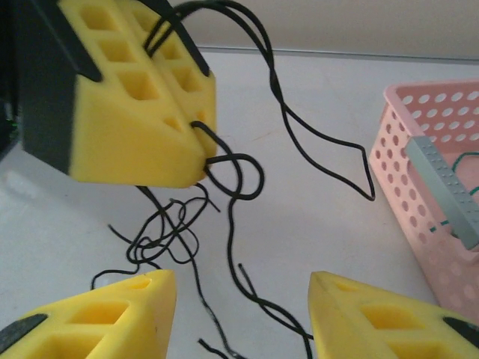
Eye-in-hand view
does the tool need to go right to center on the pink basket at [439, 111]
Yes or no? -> yes
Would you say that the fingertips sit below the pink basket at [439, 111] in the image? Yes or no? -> yes
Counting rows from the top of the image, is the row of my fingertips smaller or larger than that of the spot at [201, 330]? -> smaller
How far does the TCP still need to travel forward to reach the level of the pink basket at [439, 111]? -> approximately 7.6 inches
